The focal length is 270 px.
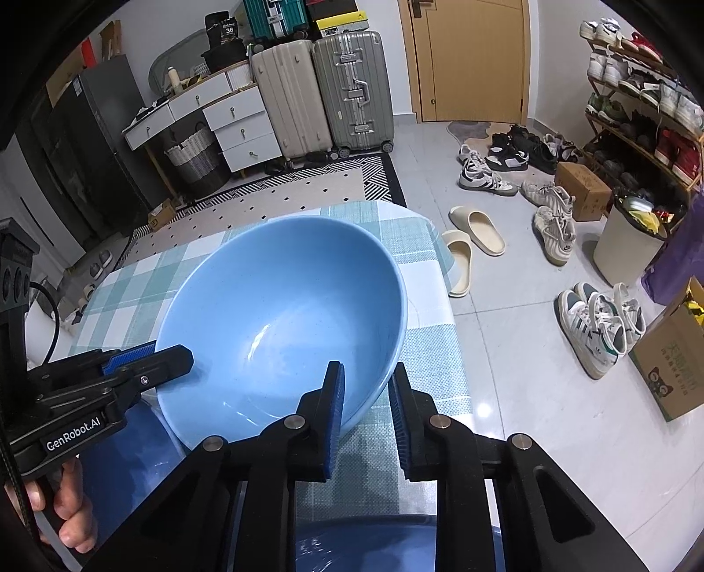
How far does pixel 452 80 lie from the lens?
1.373 m

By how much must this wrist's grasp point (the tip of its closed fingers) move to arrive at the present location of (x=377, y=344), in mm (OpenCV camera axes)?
(8, -11, 41)

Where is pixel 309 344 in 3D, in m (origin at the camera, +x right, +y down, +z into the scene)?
(-0.042, 0.031, 0.201)

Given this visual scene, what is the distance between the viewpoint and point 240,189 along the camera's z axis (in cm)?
146.8

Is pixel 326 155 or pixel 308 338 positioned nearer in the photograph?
pixel 308 338

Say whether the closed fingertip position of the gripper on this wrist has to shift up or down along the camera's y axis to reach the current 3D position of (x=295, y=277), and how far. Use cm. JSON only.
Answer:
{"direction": "up", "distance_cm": 5.8}

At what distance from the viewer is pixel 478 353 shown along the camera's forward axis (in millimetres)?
667

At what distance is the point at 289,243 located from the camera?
206 mm

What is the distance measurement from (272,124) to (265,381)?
5.141 ft

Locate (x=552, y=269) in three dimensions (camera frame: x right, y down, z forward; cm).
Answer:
(66.0, -12.0, 76.9)

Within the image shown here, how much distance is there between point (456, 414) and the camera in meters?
0.176

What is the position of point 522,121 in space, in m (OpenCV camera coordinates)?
(1.348, -1.550, 1.586)

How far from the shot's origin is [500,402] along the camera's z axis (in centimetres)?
58.4

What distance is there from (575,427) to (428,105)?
2111mm

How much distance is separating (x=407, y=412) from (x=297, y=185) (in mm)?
1487

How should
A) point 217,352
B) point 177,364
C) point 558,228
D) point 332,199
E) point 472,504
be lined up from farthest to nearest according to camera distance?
point 332,199
point 558,228
point 217,352
point 177,364
point 472,504

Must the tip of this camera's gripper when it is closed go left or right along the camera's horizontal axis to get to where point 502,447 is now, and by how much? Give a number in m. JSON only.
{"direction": "right", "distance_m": 0.040}

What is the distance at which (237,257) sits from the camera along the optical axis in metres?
0.196

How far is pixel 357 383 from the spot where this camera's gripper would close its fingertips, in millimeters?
41

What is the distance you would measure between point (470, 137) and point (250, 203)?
146.8 centimetres

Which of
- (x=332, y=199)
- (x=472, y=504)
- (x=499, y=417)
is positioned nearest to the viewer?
(x=472, y=504)

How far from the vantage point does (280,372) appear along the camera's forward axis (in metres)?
0.191

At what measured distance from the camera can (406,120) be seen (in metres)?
1.674

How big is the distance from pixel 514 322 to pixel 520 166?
95.9 cm

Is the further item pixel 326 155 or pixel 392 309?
pixel 326 155

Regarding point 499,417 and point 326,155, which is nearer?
point 499,417

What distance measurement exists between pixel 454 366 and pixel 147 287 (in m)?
0.454
